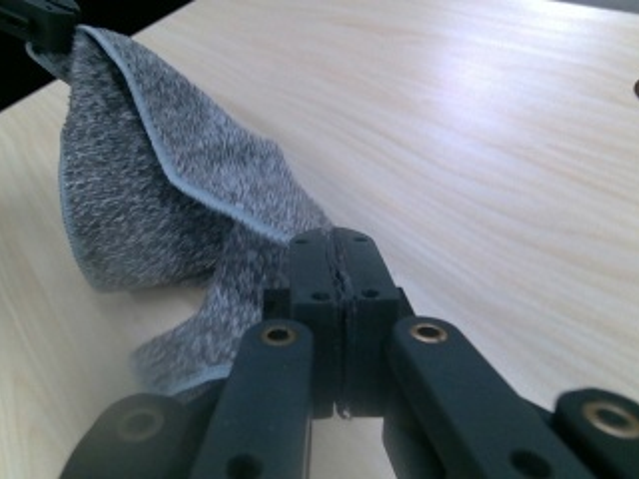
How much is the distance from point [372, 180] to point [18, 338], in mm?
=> 264 millimetres.
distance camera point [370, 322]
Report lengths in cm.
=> 7.6 centimetres.
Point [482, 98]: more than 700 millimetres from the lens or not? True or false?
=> False.
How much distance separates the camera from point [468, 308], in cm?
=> 23.5 centimetres.
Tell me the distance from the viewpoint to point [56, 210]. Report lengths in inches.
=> 13.9 inches.
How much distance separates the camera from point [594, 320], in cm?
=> 22.0 centimetres.
